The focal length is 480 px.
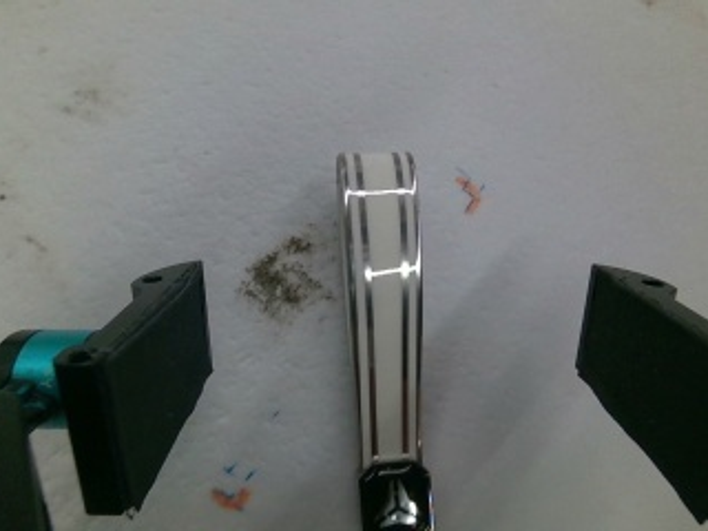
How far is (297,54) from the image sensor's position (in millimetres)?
136

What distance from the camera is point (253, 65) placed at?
0.134 meters

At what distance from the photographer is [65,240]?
11.9cm

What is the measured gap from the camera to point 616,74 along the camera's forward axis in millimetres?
146

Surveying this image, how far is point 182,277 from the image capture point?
8.9 centimetres

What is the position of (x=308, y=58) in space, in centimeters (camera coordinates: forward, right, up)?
(13.6, -1.3, 5.9)

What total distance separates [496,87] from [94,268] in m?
0.121

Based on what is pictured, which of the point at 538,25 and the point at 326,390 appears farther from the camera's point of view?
the point at 538,25

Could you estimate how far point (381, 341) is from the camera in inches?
4.21

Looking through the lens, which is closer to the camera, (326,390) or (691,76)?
(326,390)

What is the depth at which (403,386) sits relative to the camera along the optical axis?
4.29 inches

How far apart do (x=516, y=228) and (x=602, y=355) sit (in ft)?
0.161

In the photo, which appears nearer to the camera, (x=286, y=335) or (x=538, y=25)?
(x=286, y=335)

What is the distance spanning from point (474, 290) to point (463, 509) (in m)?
0.054

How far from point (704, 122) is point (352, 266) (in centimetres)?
12.1

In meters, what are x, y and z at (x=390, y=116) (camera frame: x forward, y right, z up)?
(0.135, 0.010, 0.042)

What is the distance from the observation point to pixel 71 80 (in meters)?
0.128

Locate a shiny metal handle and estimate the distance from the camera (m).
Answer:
(381, 332), 0.107 m
